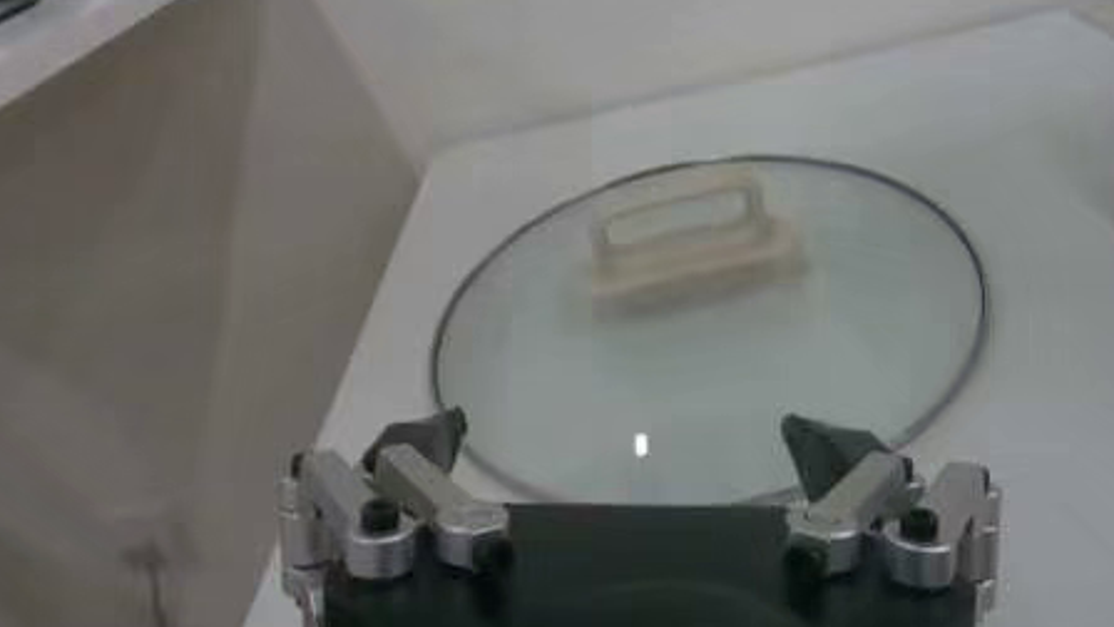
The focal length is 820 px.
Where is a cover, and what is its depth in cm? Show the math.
Pixel: (707, 319)
Opposite edges: (438, 329), (985, 329)
Size in the image = 985 - 438 = 547 px
Physical size ≈ 28.2 cm
Distance from the camera = focal length × physical size / size in the image = 820 × 28.2 / 547 = 42.3 cm
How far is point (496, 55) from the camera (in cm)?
64.2
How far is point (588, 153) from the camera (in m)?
0.600
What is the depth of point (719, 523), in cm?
15.8
